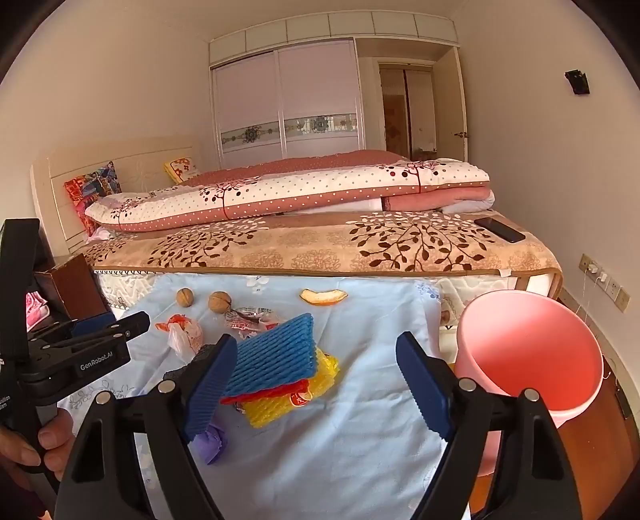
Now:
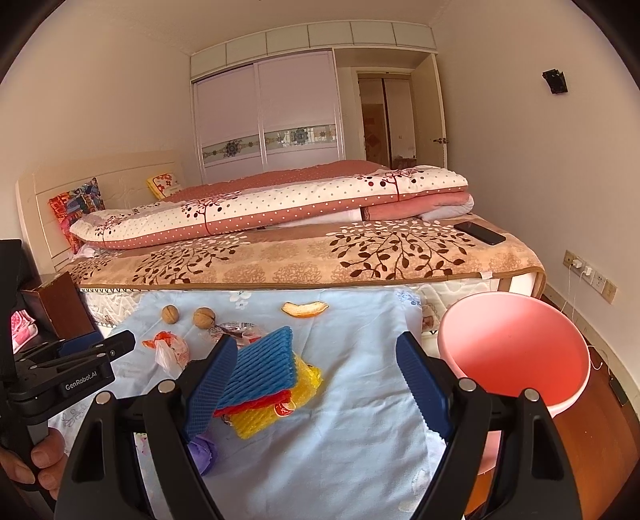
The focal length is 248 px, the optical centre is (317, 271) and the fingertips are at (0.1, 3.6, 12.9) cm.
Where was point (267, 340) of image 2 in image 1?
[286, 326]
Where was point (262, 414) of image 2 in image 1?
[276, 403]
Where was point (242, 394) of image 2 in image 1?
[258, 381]
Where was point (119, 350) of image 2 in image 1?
[134, 331]
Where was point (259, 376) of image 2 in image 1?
[277, 363]
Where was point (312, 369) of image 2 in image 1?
[329, 358]
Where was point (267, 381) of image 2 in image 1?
[285, 369]
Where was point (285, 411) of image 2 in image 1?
[301, 401]
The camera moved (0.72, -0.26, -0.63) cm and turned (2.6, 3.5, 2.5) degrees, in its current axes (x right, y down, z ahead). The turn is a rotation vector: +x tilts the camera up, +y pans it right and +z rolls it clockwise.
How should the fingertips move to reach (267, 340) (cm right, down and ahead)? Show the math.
Match in image 1: (286, 326)
Lens distortion: small
Corrected for the turn = (286, 326) rotated by (-2.6, -3.5, -2.5) degrees = (273, 340)
Shift in x = 273 - 267 = 6 px, too small to triangulate
Depth by eye ≈ 18.9 cm
Right of the camera ≈ -4.0 cm
Down from the camera ≈ 5.4 cm
From the fingertips = (right, down, depth) - fingertips = (-4.0, 5.4, 18.9) - (0.1, 3.6, 12.9) = (-4.1, 1.8, 6.0) cm
If I closed now, would that point be between the fingertips? no
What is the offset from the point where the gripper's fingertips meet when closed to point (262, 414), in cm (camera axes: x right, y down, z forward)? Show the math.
Match in image 1: (276, 403)
Lens distortion: too large to triangulate
Depth by eye ≈ 17.3 cm
Right of the camera ≈ -4.5 cm
Down from the camera ≈ 11.6 cm
From the fingertips = (right, down, depth) - fingertips = (-4.5, 11.6, 17.3) - (0.1, 3.6, 12.9) = (-4.6, 8.0, 4.4) cm
If I closed now, would that point be between the fingertips? no
